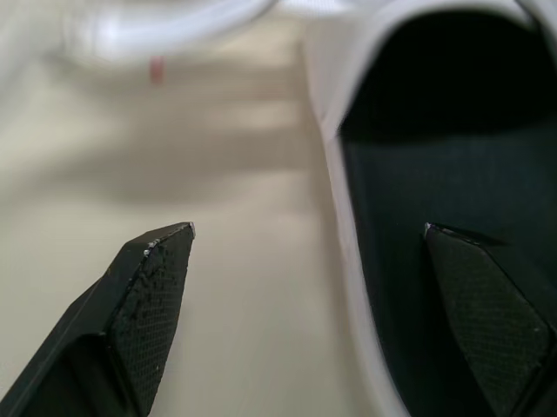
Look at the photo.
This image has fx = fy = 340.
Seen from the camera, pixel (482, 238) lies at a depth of 7.5 centimeters.
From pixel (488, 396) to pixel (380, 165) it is 6.9 centimeters.
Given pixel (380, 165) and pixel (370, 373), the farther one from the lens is pixel (380, 165).
